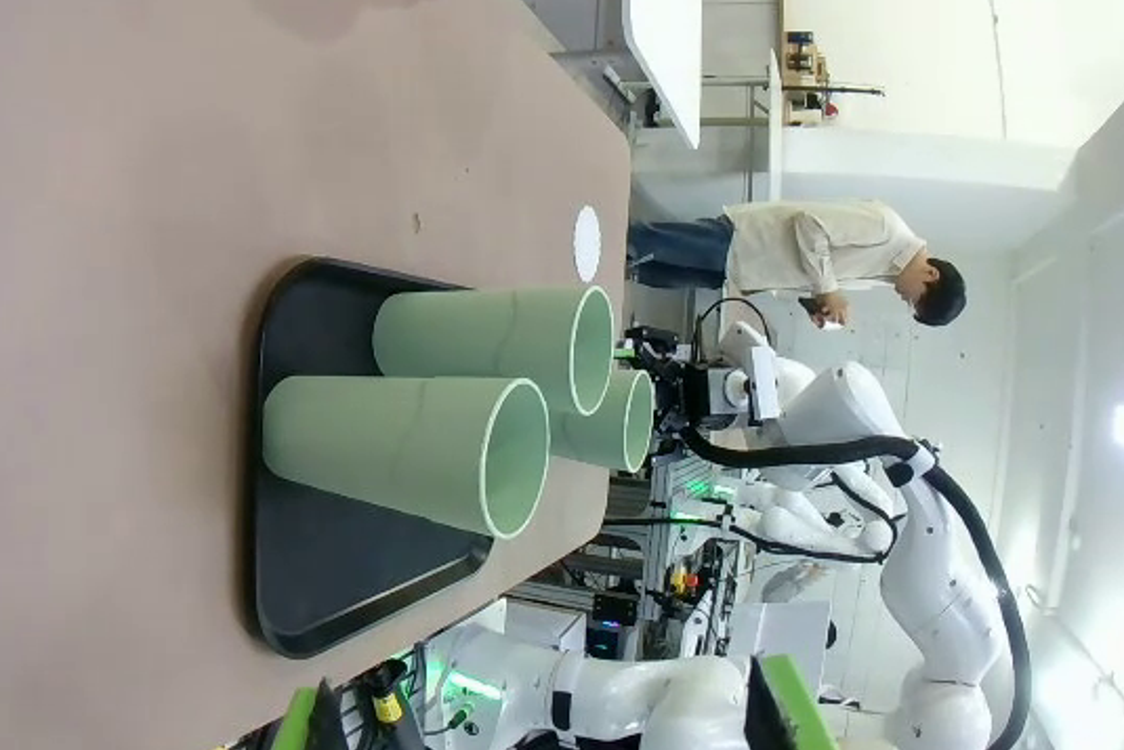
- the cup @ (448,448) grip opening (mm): 71
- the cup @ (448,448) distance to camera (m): 0.373
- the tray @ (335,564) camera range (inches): 20.6
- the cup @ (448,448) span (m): 0.170
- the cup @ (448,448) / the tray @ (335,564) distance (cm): 20.3
